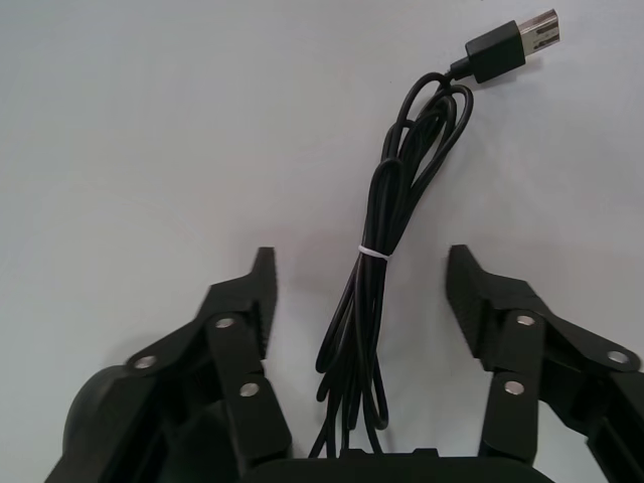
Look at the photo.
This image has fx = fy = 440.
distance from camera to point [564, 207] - 161 mm
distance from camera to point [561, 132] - 162 mm
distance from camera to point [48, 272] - 204 mm
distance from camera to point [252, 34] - 186 mm
